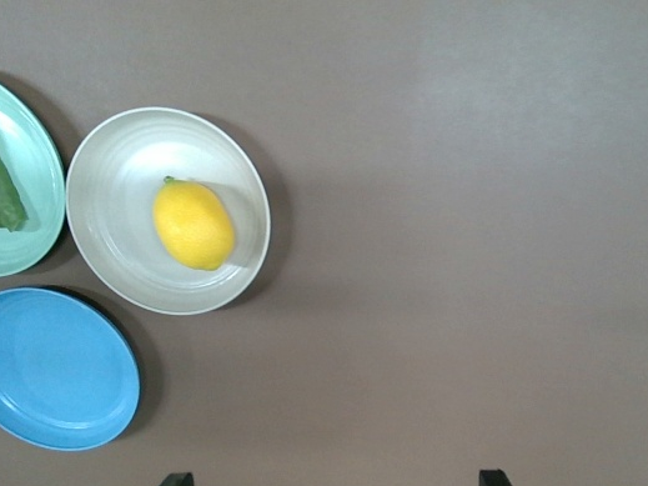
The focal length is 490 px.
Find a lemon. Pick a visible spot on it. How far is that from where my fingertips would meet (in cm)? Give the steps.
Where the fingertips would meet: pixel (338, 477), depth ≈ 16.4 cm
Lemon: pixel (194, 225), depth ≈ 42.3 cm
Ahead = object depth - fingertip depth = 42.3 - 16.4 = 25.9 cm
Right of the fingertips ≈ -14.4 cm
Down from the fingertips ≈ -12.7 cm
Total distance = √(ahead² + right² + down²) = √(25.9² + (-14.4)² + (-12.7)²) = 32.2 cm
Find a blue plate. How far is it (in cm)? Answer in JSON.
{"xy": [51, 367], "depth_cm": 53.7}
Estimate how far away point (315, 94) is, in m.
0.446
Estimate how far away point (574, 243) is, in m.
0.479
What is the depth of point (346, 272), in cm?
50.0
